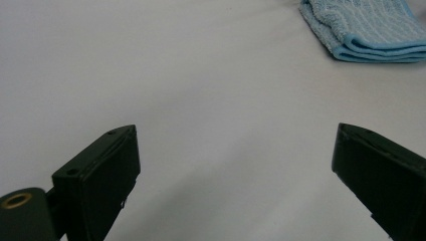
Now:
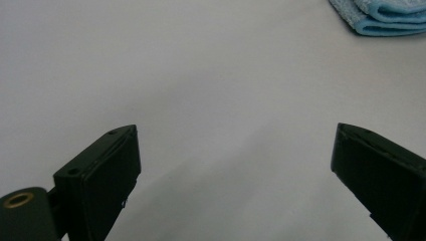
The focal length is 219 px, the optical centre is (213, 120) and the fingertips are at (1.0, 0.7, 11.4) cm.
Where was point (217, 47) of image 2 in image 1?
[209, 66]
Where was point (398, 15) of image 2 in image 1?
[368, 48]
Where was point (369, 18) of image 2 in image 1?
[344, 46]
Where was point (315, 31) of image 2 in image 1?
[298, 54]
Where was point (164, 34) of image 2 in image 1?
[158, 51]
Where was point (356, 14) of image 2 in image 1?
[334, 40]
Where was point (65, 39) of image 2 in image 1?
[62, 52]
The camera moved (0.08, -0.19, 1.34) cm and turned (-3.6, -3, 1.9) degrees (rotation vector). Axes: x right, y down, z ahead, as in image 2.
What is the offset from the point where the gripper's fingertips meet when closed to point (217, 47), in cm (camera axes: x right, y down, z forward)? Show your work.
In image 1: (209, 66)
Lens distortion: small
Corrected for the turn = (209, 66) rotated by (3.6, 3, -1.9) degrees = (218, 51)
Disparity in y = 51 - 47 = 4 px, too small to triangulate
Estimated depth ≈ 20.1 cm
Right of the camera = (x - centre x) · depth / focal length = (217 - 213) · 20.1 / 219 = 0.4 cm
Down from the camera = (y - centre y) · depth / focal length = (47 - 120) · 20.1 / 219 = -6.7 cm
Offset = (right, down, depth) - fingertips = (0.4, -6.7, 20.1) - (1.0, 0.7, 11.4) = (-0.6, -7.4, 8.7) cm
If I closed now, would that point be between the fingertips? no
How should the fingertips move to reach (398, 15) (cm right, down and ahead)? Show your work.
In image 1: (368, 48)
Lens distortion: small, but the point shifts too little to triangulate reliably
Estimated depth ≈ 21.4 cm
Right of the camera ≈ 18.3 cm
Down from the camera ≈ -10.4 cm
Offset = (right, down, depth) - fingertips = (18.3, -10.4, 21.4) - (1.0, 0.7, 11.4) = (17.3, -11.1, 10.0) cm
If I closed now, would that point be between the fingertips? no
